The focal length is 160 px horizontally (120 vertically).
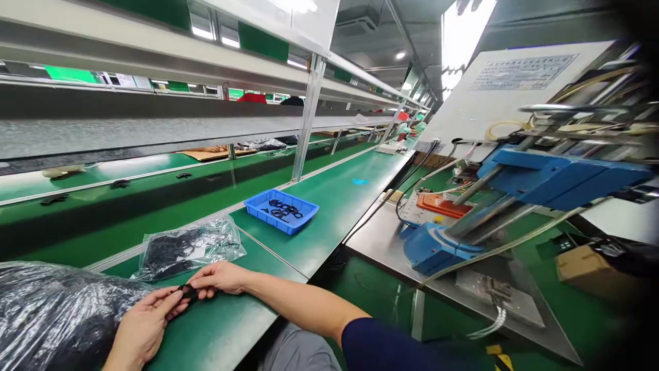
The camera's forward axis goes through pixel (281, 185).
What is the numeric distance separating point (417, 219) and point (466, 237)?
157 mm

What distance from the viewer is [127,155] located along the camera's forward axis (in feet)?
1.148

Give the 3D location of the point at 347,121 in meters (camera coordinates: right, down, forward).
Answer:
(0.519, -0.668, 1.267)

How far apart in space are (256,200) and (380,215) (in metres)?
0.614

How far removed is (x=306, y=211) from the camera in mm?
652

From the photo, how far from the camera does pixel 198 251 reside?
475mm

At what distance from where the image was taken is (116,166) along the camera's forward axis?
992mm

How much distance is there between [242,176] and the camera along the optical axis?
1.405 metres

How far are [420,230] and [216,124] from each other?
0.843 meters

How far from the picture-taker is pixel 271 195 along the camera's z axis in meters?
0.737

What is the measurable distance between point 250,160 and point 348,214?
0.965 m

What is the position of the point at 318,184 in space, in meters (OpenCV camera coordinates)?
(0.232, -0.009, 0.999)

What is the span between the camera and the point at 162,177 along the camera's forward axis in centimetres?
89.4

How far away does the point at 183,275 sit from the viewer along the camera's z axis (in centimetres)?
42.1

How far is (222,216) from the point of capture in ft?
1.911

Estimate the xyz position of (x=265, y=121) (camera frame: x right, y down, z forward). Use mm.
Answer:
(-67, -356, 676)

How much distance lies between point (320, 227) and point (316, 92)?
2.311 ft
